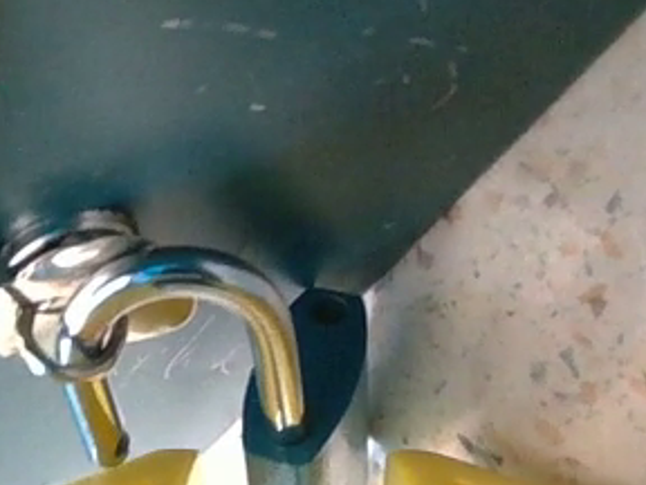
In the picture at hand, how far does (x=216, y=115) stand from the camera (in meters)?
0.067

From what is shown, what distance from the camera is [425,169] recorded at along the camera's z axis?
8.8 cm

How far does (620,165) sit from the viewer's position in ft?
0.262

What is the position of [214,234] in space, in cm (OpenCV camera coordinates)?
(-1.0, -0.1, 8.2)

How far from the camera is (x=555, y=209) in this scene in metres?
0.087

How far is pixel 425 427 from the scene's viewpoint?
0.107 meters

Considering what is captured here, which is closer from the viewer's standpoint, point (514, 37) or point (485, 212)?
point (514, 37)

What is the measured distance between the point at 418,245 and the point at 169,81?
49mm

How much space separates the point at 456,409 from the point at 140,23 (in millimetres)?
63

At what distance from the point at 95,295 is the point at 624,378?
48mm

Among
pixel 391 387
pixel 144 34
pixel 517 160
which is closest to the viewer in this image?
pixel 144 34

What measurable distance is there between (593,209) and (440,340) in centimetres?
2.7

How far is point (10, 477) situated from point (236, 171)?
0.062 meters

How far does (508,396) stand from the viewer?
95 mm

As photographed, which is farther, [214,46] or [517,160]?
[517,160]

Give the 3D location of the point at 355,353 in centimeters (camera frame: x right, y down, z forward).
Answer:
(0.4, 1.2, 10.0)

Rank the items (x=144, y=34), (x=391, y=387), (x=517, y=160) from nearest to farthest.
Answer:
(x=144, y=34) → (x=517, y=160) → (x=391, y=387)

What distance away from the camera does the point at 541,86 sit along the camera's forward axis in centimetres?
8.1

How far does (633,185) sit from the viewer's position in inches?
3.11

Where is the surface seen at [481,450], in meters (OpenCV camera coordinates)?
(0.017, 0.023, 0.099)

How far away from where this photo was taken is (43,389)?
3.70 inches

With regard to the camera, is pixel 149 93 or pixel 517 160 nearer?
pixel 149 93
